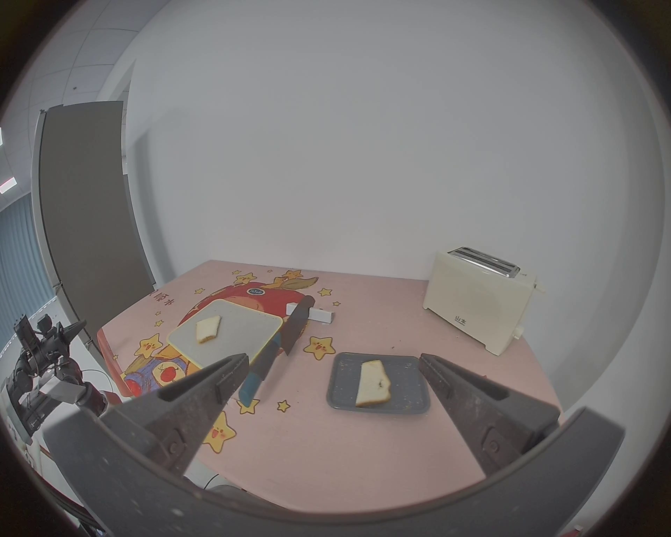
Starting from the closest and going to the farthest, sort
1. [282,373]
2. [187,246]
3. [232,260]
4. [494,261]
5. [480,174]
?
[282,373], [494,261], [480,174], [232,260], [187,246]

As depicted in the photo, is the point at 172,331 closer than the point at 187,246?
Yes

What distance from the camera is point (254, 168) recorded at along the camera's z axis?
21.96 inches

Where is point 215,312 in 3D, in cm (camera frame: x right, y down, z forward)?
(-32.7, 12.2, 43.7)

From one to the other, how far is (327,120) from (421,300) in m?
0.590

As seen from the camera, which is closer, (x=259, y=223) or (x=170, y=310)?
(x=170, y=310)

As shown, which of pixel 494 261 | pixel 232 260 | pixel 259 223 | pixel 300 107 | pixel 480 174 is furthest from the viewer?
pixel 232 260

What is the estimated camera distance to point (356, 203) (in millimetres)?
533

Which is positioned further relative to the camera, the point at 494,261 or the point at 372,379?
the point at 494,261

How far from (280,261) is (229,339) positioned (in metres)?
0.381

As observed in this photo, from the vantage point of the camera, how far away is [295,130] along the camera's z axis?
0.473 meters

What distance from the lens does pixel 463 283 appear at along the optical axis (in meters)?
0.328

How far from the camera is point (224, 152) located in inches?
21.82

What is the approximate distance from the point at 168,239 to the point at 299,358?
3.670ft

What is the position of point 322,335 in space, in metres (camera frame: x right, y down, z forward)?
(-0.026, 0.145, 0.377)

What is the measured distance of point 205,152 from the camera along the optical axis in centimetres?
57.1

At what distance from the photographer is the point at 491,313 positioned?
0.281m

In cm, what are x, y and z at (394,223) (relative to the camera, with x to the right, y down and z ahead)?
(18.2, -13.5, 52.9)

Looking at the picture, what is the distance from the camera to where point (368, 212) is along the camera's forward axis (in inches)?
21.06

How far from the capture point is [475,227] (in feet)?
1.512

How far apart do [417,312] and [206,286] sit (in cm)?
69.0

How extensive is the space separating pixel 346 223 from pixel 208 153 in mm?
642

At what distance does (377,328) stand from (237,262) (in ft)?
2.159
